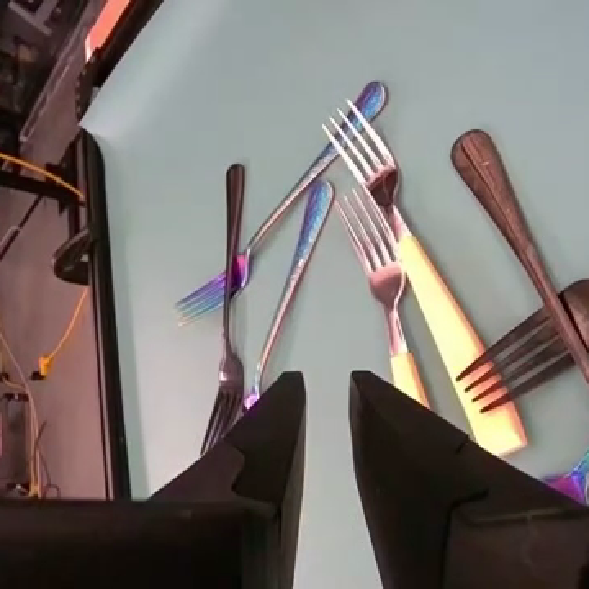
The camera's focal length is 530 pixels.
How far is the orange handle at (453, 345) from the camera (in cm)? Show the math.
Physical size: about 1.8 cm
Edge pixels: (439, 351), (477, 336)
Size in the image = sqrt((477 - 439)^2 + (351 - 336)^2) = 41 px
Depth = focal length * physical size / size in the image = 530 * 1.8 / 41 = 23.3 cm
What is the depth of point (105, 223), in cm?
53.5
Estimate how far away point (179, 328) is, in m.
0.42
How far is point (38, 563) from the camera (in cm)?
3.6
